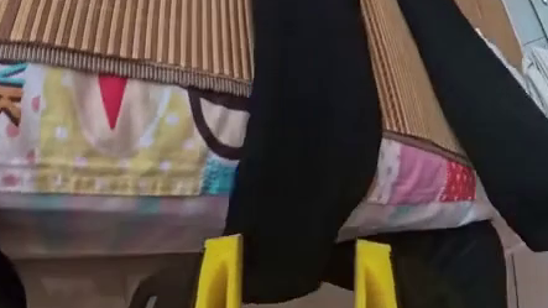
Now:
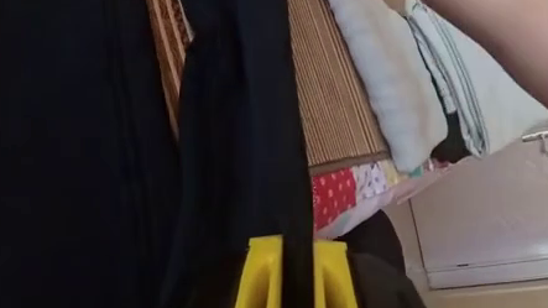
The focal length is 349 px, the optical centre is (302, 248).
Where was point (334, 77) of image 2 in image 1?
hidden
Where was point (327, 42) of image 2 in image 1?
hidden
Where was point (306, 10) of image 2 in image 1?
hidden
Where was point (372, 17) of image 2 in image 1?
hidden
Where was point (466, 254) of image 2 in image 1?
out of view
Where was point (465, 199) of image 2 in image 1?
out of view
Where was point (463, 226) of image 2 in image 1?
out of view
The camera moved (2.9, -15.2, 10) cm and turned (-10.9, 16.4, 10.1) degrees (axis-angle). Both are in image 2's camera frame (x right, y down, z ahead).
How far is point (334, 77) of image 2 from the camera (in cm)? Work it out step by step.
Match in image 1: hidden, so can't triangulate
Depth by eye: about 42.1 cm
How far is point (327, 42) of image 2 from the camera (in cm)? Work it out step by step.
Match in image 1: hidden, so can't triangulate
Depth by eye: about 42.3 cm
